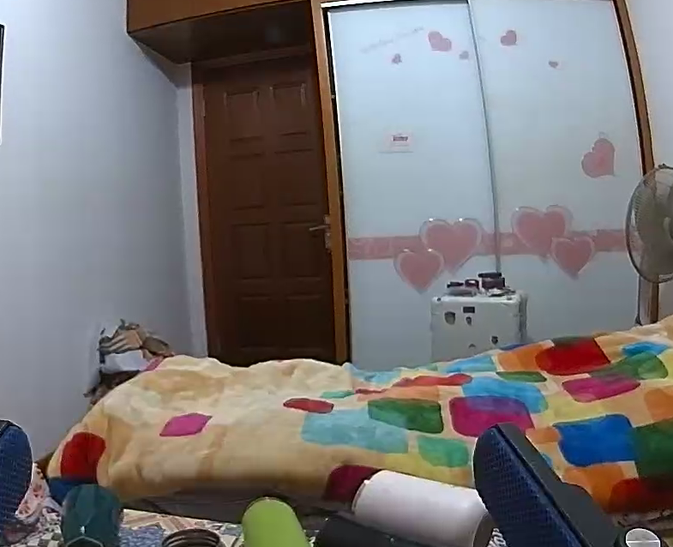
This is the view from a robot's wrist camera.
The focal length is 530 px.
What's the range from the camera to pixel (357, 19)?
2.369 meters
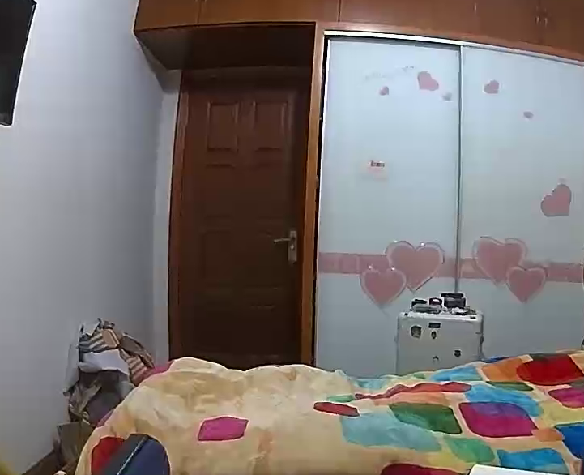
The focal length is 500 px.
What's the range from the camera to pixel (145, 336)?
2.923 meters
